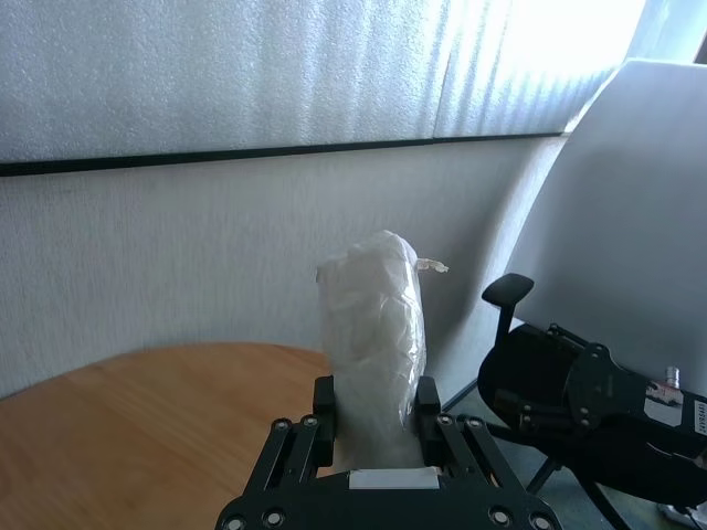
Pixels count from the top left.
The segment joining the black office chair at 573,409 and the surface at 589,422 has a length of 1.4 centimeters.
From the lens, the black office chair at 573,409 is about 33.7 centimeters away.
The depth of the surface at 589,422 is 33.0 centimeters.
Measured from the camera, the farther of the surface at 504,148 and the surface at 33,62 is the surface at 504,148.
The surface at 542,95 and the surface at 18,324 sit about 113.1 centimeters from each other.
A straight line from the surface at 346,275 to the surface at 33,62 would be 34.9 centimeters long.
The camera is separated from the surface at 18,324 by 43.5 centimeters.
